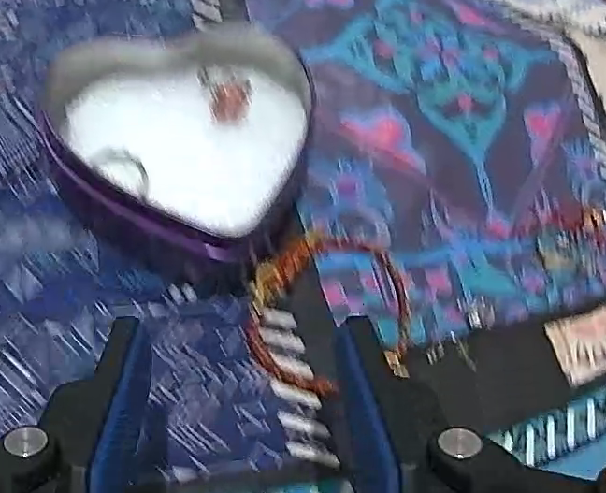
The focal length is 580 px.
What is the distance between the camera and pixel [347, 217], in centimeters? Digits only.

22.1

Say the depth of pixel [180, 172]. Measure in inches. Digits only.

7.4

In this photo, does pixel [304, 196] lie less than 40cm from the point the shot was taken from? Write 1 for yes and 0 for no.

1

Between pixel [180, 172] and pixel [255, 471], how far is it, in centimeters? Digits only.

9.9

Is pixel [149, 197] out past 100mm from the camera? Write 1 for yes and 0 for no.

1

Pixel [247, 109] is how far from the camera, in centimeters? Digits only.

20.5

